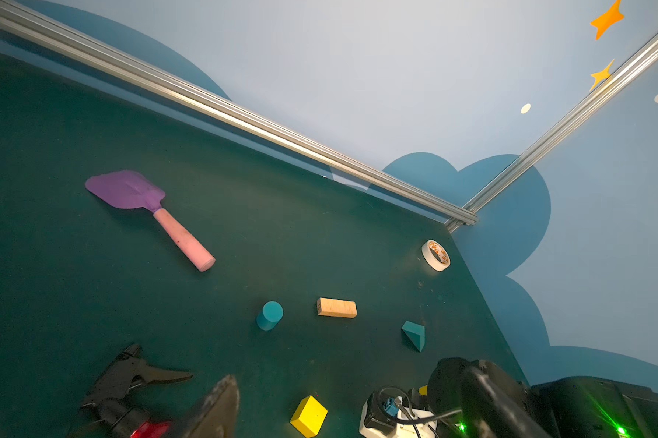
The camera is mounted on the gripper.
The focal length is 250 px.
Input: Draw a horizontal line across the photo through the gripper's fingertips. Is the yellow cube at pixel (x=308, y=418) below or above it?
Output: Below
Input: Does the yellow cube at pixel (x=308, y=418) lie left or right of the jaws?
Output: left
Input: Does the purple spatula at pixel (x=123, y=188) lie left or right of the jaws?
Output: left
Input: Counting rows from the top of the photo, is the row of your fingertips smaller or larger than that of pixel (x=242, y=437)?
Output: Smaller
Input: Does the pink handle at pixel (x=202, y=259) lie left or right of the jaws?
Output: left
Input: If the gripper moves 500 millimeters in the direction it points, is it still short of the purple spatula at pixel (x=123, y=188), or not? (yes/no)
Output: No
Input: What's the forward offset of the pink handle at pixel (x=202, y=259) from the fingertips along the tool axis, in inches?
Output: 9.5
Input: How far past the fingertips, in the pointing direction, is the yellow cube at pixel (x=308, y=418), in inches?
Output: 4.8
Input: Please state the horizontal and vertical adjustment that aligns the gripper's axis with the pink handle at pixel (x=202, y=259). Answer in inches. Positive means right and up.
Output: -7.9, -3.5
